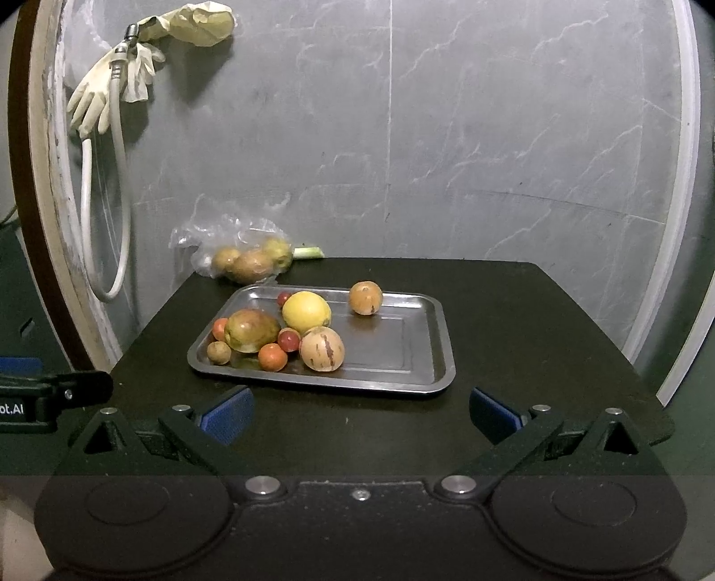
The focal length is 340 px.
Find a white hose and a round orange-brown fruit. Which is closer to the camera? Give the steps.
White hose: at (125, 202), depth ≈ 51.0 cm
Round orange-brown fruit: at (365, 297), depth ≈ 44.5 cm
Depths: 44.5 < 51.0
Answer: round orange-brown fruit
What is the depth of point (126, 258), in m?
0.56
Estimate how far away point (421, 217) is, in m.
0.61
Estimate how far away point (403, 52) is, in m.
0.45
